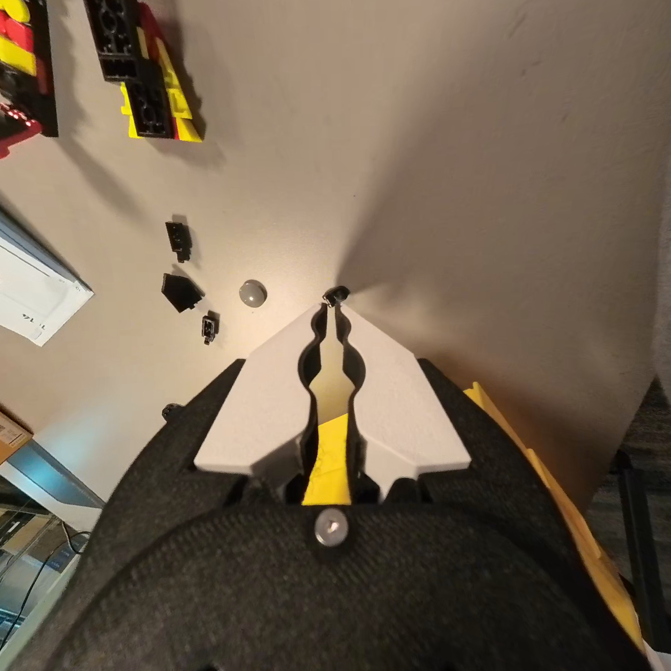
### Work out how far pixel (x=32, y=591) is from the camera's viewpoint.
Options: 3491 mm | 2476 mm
2476 mm

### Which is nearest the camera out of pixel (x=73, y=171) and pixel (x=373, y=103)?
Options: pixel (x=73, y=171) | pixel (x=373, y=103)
pixel (x=373, y=103)

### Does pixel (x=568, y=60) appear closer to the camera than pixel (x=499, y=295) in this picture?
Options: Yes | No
Yes

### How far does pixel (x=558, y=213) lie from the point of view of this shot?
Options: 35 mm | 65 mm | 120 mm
120 mm

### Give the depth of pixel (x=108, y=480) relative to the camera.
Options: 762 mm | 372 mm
372 mm

